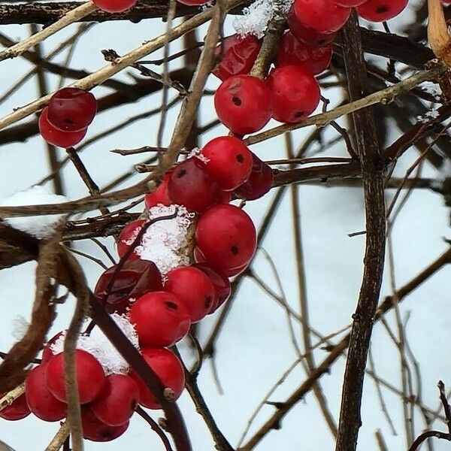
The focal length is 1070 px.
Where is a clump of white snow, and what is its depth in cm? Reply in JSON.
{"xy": [104, 346], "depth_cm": 13.2}
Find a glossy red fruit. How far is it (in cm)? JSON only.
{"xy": [127, 284], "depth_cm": 13.7}
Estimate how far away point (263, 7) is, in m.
0.16
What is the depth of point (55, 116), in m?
0.16
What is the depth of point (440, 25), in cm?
14.5
